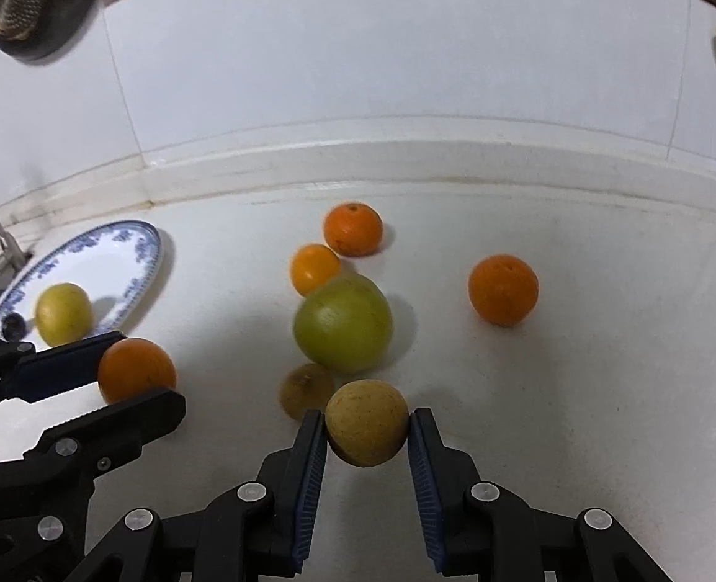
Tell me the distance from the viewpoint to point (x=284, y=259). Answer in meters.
Approx. 0.280 meters.
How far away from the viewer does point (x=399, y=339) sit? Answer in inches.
Approx. 8.3 inches.
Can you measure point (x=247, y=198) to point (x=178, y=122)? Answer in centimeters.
Approx. 11.8 centimeters.
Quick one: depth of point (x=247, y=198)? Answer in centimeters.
Approx. 36.8 centimeters.
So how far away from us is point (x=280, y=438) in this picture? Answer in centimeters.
Approx. 17.0 centimeters.
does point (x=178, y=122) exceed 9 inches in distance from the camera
Yes.
